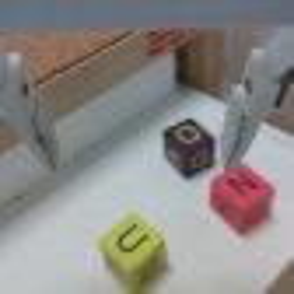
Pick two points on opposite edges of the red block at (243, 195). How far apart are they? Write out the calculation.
Actual span ≈ 4.0 cm
Edge pixels: (223, 216), (260, 179)
Span in pixels = √((260 - 223)² + (216 - 179)²) = 52 px
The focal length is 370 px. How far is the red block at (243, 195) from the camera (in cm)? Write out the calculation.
Distance = focal length × actual span / span in pixels = 370 × 4.0 / 52 = 28.5 cm
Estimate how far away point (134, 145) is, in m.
0.37
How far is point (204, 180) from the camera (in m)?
0.33
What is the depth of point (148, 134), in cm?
38.1
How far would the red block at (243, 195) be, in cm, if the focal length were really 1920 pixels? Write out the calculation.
Distance = focal length × actual span / span in pixels = 1920 × 4.0 / 52 = 147.7 cm
